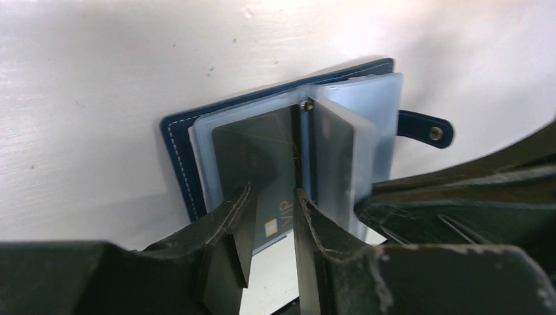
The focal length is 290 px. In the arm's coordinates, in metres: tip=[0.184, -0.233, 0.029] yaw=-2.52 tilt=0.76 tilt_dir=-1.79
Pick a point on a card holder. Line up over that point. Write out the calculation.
Card holder: at (244, 140)
Spot straight below the gripper: (257, 181)
Offset right in the image ≈ -0.006 m
Offset up in the image ≈ 0.025 m
Image right, in the arm's axes = (cos(yaw), sin(yaw)) = (cos(-2.52), sin(-2.52)) = (-0.813, -0.582)
Image up, in the arm's axes = (-sin(yaw), cos(yaw)) = (0.582, -0.813)
Move = offset right * image right + offset up * image up = -0.006 * (-0.813, -0.582) + 0.025 * (0.582, -0.813) = (0.019, -0.017) m
Target = tip + move = (0.184, -0.233) + (0.019, -0.017) = (0.203, -0.250) m
Distance to move = sqrt(0.019^2 + (-0.017)^2) = 0.025 m
Lined up before moving (within 0.02 m)? 0.025 >= 0.02, so no
